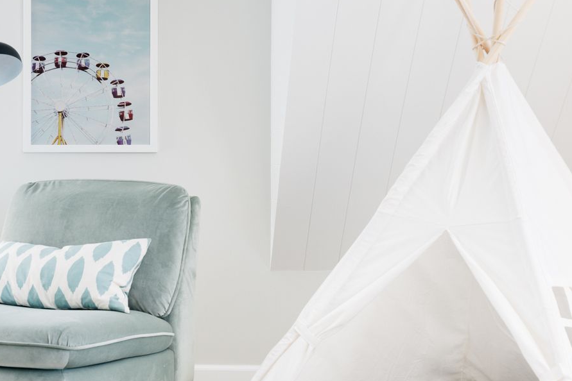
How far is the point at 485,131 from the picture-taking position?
1.85m

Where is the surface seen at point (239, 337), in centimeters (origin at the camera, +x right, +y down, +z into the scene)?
(-19, 59, 294)

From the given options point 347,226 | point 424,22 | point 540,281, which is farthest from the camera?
point 347,226

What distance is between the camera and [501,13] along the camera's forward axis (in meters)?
1.86

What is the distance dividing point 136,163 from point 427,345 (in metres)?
1.34

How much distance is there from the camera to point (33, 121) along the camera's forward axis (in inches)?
113

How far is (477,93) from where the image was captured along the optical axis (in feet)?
6.08

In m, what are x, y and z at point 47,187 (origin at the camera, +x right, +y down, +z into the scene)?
(-0.83, -0.01, 2.55)

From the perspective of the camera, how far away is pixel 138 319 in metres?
2.10

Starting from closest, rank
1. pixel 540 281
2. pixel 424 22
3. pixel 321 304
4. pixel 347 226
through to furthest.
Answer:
1. pixel 540 281
2. pixel 321 304
3. pixel 424 22
4. pixel 347 226

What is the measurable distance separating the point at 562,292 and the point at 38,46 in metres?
2.14

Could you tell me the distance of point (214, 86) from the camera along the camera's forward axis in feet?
9.50

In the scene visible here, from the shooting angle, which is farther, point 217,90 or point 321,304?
point 217,90

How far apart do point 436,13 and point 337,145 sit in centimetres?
55

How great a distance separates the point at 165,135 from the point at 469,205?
1.45 m

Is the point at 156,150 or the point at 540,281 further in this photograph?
the point at 156,150

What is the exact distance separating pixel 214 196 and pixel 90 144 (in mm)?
527

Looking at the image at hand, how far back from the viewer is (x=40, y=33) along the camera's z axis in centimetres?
286

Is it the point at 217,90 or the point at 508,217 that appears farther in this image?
the point at 217,90

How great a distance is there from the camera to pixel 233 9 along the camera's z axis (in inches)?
114

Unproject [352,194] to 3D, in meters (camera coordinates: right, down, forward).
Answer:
(0.24, 0.01, 2.68)

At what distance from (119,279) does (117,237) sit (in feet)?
0.73

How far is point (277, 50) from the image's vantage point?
2.62 metres
